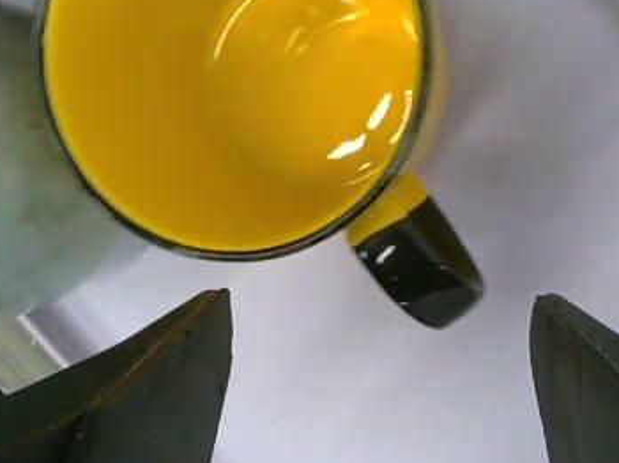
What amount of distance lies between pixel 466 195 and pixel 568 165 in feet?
0.11

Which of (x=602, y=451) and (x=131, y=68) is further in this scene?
(x=131, y=68)

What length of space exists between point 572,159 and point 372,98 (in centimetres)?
6.6

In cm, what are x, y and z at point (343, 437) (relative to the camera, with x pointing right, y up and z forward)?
(1.3, -7.3, 24.5)

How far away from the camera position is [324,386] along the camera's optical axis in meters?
0.24

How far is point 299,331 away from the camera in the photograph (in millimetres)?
244

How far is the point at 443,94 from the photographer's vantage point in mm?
220

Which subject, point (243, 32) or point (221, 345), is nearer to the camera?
point (221, 345)

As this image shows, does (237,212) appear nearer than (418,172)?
Yes

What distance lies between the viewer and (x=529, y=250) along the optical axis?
0.22m

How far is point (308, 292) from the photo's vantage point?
0.792ft

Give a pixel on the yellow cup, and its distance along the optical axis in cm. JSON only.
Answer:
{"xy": [230, 41], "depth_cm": 21.2}

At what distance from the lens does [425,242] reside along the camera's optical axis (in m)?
0.15

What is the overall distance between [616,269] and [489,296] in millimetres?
42

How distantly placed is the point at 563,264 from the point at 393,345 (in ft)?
0.21

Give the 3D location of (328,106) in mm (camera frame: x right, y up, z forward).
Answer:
(6, 40, 223)

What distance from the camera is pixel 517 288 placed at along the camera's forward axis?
222mm

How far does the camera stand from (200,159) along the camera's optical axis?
0.642 ft
